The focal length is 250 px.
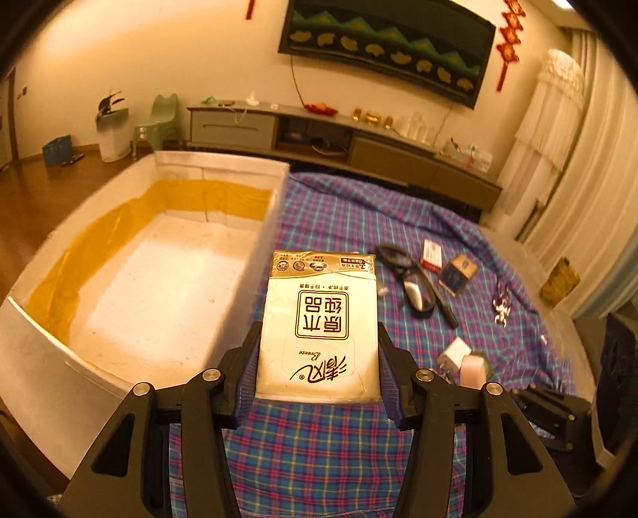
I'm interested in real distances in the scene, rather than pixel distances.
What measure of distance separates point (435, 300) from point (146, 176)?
0.484 meters

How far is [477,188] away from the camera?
1.387m

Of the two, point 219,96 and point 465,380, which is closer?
point 465,380

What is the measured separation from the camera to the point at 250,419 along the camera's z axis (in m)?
0.187

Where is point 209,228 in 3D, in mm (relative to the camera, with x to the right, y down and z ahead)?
(-169, -58, 363)

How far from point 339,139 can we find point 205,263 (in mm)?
1557

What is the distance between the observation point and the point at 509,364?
254 millimetres

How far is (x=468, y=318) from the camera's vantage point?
32.7cm

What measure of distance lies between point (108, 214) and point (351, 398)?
33.6cm

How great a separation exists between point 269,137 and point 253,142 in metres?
0.112

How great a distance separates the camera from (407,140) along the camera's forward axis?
135.8 centimetres

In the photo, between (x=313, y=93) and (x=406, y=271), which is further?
(x=313, y=93)

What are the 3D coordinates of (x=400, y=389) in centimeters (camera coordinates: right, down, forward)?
(2.7, 4.0, 6.8)

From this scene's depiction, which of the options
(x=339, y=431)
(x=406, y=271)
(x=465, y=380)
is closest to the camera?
(x=465, y=380)

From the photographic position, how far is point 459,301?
35.2 cm

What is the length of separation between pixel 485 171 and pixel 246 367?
84.73 inches

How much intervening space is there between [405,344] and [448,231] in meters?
0.318

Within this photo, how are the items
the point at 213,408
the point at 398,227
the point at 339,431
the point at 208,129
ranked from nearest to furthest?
the point at 213,408, the point at 339,431, the point at 398,227, the point at 208,129

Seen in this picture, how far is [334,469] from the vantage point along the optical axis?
0.533ft

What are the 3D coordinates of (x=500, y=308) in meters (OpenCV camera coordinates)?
(0.324, 0.077, 0.338)

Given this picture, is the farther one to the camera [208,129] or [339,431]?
[208,129]

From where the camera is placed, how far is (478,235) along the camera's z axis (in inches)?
17.46

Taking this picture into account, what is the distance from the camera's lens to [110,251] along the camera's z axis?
0.244 metres
